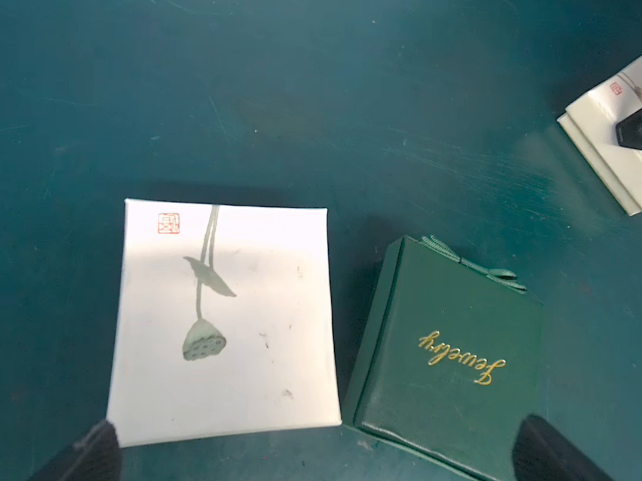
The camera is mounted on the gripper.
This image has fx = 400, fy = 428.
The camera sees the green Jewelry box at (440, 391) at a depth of seventeen centimetres.
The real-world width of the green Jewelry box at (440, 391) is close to eight centimetres.
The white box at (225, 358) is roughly eight centimetres across.
